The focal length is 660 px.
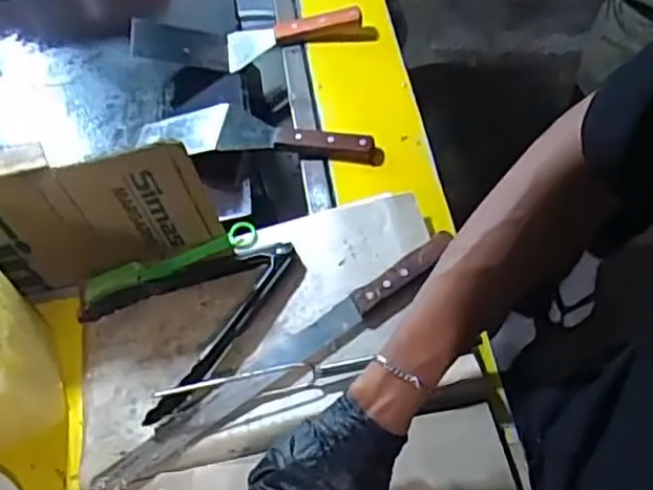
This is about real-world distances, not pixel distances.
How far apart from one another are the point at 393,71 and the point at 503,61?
1548mm

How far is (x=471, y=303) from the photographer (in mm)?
494

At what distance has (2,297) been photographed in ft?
2.014

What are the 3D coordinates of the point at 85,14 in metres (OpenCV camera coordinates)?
(-0.420, -0.399, 1.218)

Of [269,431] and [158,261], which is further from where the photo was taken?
[158,261]

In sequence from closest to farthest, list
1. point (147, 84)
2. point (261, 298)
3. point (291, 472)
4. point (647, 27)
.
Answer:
1. point (291, 472)
2. point (261, 298)
3. point (147, 84)
4. point (647, 27)

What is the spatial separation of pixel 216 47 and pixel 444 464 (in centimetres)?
64.4

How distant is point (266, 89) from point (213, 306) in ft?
1.714

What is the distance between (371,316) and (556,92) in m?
1.605

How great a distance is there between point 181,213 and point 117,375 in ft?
0.581

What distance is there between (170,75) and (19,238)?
0.348 m

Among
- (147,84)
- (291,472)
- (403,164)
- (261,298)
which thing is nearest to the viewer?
(291,472)

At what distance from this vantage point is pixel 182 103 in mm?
913

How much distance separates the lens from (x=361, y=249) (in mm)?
709

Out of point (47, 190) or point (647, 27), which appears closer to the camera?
point (47, 190)

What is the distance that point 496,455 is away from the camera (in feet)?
1.889

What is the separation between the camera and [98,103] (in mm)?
943

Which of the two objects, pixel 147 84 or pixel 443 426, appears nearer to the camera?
pixel 443 426

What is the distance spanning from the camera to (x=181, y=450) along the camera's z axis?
1.982 ft

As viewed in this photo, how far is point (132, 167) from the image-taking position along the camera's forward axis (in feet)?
2.088

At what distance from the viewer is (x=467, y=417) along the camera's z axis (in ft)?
1.959

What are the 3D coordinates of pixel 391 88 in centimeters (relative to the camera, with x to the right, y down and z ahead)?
(8.3, -19.7, 86.5)

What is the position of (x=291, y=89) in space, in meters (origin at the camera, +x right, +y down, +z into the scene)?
(-0.045, -0.198, 0.883)
